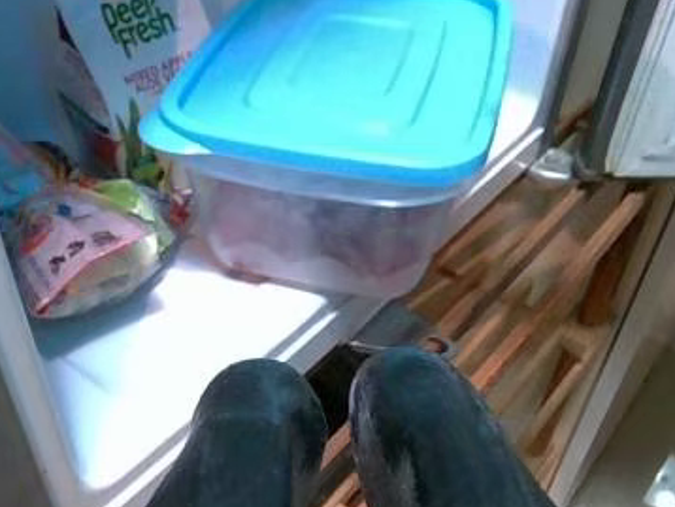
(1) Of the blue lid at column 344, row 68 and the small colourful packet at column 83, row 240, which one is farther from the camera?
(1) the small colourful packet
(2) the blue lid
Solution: 2
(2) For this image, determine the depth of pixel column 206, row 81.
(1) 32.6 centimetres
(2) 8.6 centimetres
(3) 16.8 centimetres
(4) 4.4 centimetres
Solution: 1
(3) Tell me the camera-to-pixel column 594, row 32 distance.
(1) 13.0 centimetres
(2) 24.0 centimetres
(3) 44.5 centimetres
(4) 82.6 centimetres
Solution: 3
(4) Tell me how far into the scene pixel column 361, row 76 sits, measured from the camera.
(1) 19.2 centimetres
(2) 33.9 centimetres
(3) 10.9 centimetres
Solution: 2
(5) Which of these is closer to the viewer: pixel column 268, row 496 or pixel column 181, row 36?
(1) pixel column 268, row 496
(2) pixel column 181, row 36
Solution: 1
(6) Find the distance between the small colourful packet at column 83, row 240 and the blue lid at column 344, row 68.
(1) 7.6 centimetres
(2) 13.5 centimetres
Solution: 2
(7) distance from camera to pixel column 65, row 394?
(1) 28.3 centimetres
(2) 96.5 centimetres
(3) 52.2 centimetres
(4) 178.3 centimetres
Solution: 1
